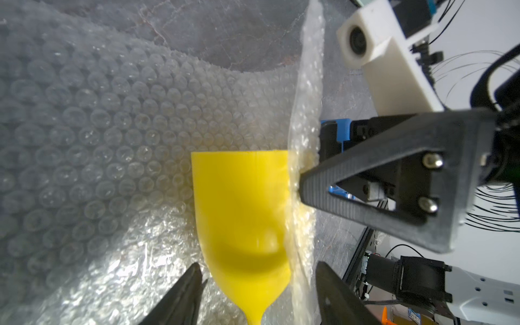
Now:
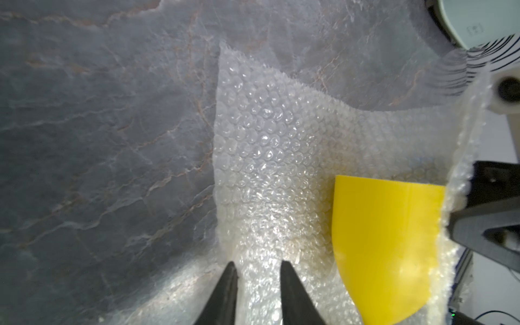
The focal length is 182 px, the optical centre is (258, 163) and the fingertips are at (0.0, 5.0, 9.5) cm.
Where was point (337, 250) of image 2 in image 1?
[201, 241]
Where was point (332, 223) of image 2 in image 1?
[195, 211]
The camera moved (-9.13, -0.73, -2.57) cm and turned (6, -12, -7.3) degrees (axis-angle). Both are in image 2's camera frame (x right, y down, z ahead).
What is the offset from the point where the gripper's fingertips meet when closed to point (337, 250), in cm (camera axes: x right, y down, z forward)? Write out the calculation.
In image 1: (201, 241)
Lens distortion: small
With the camera's turn undone = (201, 241) rotated by (-6, 12, 7.3) degrees = (229, 255)
Disparity in x = 229 - 337 = -108 px
Pixels from centre = 229 - 258 = -29 px
Depth = (focal length * move right - pixels from centre * move ahead) / disparity = (182 * (-9.13) - (-29) * (-2.57)) / (-108) = (-1661.66 - 74.53) / (-108) = -1736.19 / (-108) = 16.1 cm
Right of the camera: about 6.9 cm
Down from the camera: about 7.2 cm
From the fingertips = (right, down, depth) - fingertips = (6.9, 7.2, 16.1) - (0.0, 5.0, 9.5) = (6.9, 2.2, 6.6) cm
Between the fingers? no
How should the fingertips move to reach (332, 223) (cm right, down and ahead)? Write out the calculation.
In image 1: (195, 211)
Lens distortion: small
With the camera's turn undone = (195, 211) rotated by (-6, 12, 7.3) degrees = (227, 223)
Disparity in x = 227 - 332 = -105 px
Pixels from centre = 227 - 258 = -31 px
Depth = (focal length * move right - pixels from centre * move ahead) / disparity = (182 * (-9.13) - (-31) * (-2.57)) / (-105) = (-1661.66 - 79.67) / (-105) = -1741.33 / (-105) = 16.6 cm
Right of the camera: about 6.8 cm
Down from the camera: about 5.1 cm
From the fingertips = (right, down, depth) - fingertips = (6.8, 5.1, 16.6) - (0.0, 5.0, 9.5) = (6.8, 0.1, 7.1) cm
Between the fingers? no
